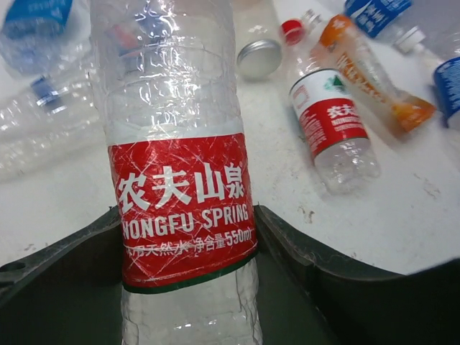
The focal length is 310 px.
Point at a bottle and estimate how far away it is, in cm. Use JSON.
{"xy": [164, 91], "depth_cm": 9.8}
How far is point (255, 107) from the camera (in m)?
0.39
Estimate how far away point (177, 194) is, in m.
0.10
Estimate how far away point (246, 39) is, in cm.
36.5
